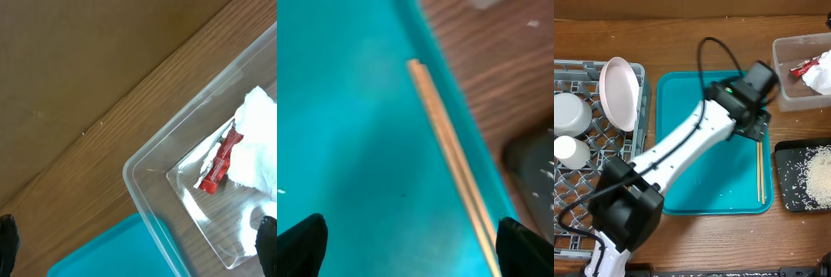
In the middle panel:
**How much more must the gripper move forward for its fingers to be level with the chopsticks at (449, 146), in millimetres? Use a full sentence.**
Counting only the direction the gripper points, the chopsticks at (449, 146) is ahead of the jaw tips by 113 mm.

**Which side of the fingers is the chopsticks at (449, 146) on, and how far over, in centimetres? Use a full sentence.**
Measured left/right from the fingertips, the chopsticks at (449, 146) sits 3.1 cm right.

